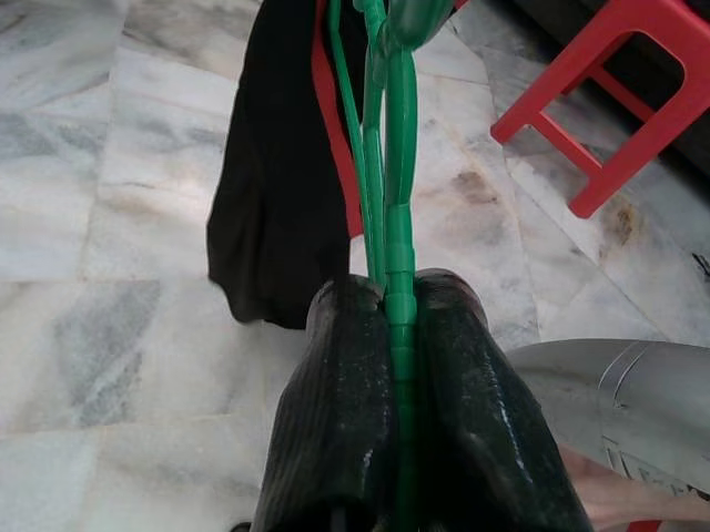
Seen from the camera, which is farther off, pixel (62, 413) or pixel (632, 22)?
pixel (632, 22)

Distance of pixel (499, 197) from the lens? A rough figure will do. Say it as you would aloud.
one hundred eight centimetres

Depth ordering question: pixel (478, 183) in front of pixel (155, 482) relative to the camera?
no

